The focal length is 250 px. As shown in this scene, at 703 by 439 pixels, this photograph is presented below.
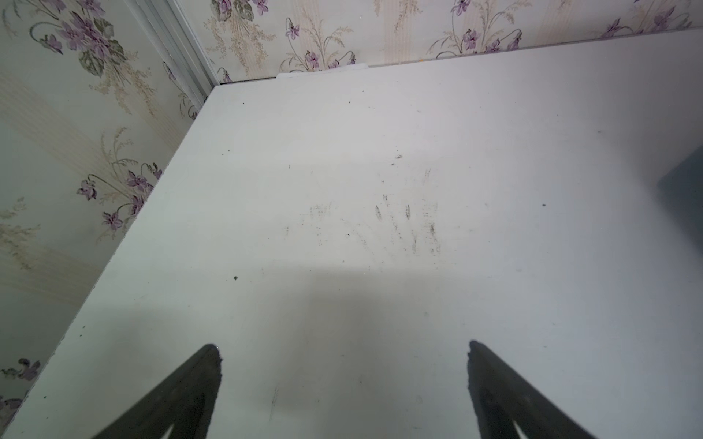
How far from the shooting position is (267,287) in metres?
0.198

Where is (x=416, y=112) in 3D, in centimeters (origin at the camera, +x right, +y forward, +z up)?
(8.2, 28.9, 11.5)

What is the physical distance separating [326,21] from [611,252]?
404mm

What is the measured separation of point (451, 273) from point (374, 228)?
0.069 meters

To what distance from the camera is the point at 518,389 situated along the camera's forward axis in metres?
0.069

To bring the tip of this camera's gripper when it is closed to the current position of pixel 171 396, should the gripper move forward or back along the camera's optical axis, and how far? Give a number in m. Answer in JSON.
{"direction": "back", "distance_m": 0.026}

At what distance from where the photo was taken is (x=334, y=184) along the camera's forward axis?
9.72 inches

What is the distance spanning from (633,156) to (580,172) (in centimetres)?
4.9

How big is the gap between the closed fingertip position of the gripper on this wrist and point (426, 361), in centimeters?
8.4

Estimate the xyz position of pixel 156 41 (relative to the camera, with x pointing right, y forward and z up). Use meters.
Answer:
(-0.274, 0.353, 0.237)

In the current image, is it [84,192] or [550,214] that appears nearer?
[550,214]

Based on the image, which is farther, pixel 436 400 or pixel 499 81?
pixel 499 81

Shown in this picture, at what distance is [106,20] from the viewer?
0.294 metres

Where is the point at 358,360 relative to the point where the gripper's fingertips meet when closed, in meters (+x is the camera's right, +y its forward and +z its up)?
(0.007, 0.065, -0.037)

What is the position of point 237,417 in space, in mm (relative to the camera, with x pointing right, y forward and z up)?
(-68, 154, -118)

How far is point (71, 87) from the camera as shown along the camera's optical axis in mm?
256

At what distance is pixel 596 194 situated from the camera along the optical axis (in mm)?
197

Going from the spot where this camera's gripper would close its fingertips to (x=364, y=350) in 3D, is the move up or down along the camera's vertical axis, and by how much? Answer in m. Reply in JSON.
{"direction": "down", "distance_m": 0.032}

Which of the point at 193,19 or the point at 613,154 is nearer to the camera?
the point at 613,154

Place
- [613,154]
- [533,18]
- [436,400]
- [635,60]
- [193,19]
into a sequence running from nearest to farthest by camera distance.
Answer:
1. [436,400]
2. [613,154]
3. [635,60]
4. [533,18]
5. [193,19]

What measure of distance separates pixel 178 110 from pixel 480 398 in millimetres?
482

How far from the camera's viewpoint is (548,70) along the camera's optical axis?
11.54 inches

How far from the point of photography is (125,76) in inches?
12.25

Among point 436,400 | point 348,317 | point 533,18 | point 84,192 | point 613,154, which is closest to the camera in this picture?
point 436,400

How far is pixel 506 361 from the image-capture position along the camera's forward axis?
0.147 meters

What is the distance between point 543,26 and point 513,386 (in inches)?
18.05

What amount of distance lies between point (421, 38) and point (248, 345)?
422 millimetres
